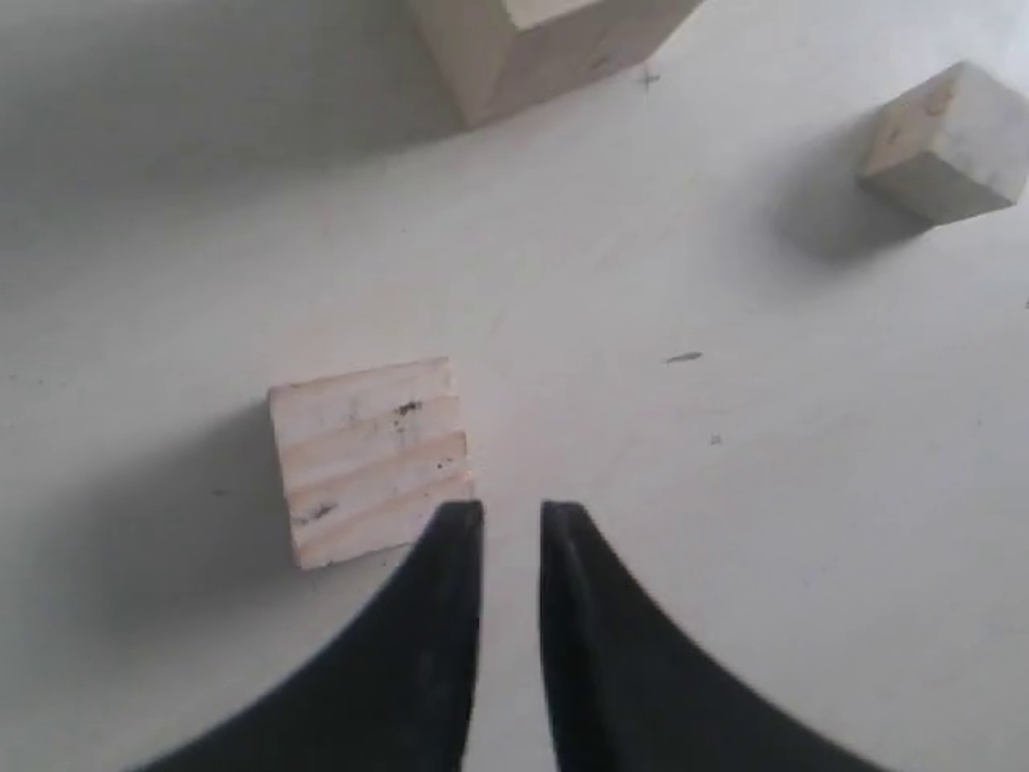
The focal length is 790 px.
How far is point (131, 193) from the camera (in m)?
0.25
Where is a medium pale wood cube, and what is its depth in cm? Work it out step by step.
Location: (373, 443)
Endpoints: (283, 479), (467, 446)
Size in pixels = sqrt((467 - 283)^2 + (479 - 446)^2) = 187 px
Physical size ≈ 4.9 cm
Depth = focal length * physical size / size in pixels = 790 * 4.9 / 187 = 20.7 cm
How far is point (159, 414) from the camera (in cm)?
24.5
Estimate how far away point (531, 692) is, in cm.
26.3
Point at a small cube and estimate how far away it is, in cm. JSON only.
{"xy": [949, 160], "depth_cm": 27.3}
